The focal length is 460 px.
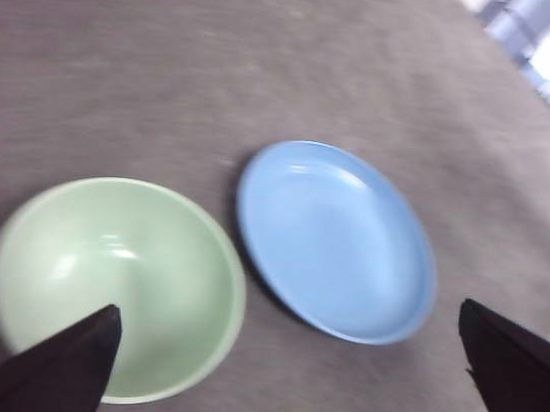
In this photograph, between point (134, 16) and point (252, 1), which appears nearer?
point (134, 16)

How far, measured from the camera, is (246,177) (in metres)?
0.39

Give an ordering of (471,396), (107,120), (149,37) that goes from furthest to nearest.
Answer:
1. (149,37)
2. (471,396)
3. (107,120)

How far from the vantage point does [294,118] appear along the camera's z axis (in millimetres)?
505

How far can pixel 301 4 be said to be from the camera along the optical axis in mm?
643

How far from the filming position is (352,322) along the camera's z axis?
0.38m

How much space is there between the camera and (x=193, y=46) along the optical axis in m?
0.49

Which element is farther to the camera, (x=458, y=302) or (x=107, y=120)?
(x=458, y=302)

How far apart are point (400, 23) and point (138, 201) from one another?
62.6cm

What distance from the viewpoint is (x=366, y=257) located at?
435mm

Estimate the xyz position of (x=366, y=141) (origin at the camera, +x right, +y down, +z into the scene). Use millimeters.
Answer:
(111, -78, 547)

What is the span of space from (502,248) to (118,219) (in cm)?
46.1

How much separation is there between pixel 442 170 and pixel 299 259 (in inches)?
11.62

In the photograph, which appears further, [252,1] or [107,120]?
[252,1]

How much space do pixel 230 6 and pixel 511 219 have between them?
45.6 centimetres

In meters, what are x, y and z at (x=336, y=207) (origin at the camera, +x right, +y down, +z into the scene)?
(0.061, 0.001, 0.451)

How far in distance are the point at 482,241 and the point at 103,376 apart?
52.6 cm

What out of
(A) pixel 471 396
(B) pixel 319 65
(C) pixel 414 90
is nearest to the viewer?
(A) pixel 471 396

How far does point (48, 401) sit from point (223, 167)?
332 mm

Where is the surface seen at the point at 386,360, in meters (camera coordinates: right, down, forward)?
(0.095, 0.132, 0.388)

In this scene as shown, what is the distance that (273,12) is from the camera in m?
0.60

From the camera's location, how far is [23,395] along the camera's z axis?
0.284ft

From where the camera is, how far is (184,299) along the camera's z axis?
324mm
